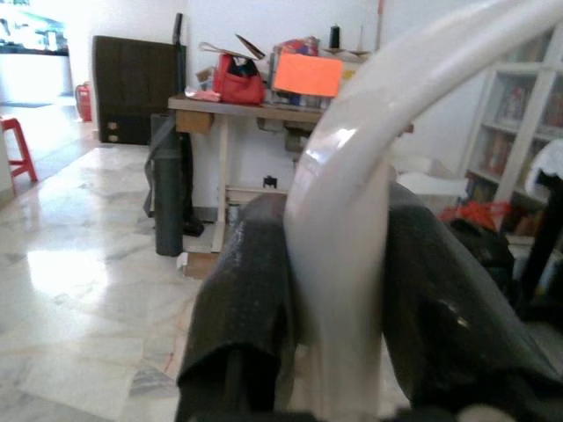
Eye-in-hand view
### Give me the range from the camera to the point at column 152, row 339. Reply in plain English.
The range from the camera to the point at column 152, row 339 is 44.0 in.

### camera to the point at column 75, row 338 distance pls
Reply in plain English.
Looking through the camera, the point at column 75, row 338 is about 42.7 in away.

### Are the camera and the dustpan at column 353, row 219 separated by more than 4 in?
No.

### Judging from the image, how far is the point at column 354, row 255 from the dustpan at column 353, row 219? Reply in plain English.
A straight line from the point at column 354, row 255 to the dustpan at column 353, row 219 would be 0.3 in long.

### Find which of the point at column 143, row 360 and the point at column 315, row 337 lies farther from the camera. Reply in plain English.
When the point at column 143, row 360 and the point at column 315, row 337 are compared by camera distance, the farther is the point at column 143, row 360.

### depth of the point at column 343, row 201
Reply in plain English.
From where the picture was taken, the point at column 343, row 201 is about 2.4 in away.

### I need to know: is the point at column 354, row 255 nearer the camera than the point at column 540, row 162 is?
Yes.

